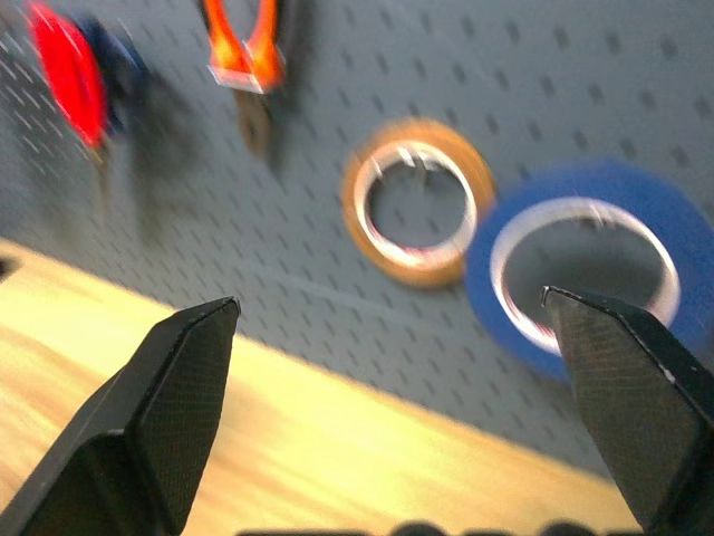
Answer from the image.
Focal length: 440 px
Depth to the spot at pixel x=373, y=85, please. ~10.1 inches
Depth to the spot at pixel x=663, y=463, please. ~2.6 inches
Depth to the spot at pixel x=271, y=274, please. ~15.0 inches
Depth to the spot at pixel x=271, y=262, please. ~14.7 inches
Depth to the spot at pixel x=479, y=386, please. ~13.3 inches
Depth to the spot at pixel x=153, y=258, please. ~17.3 inches
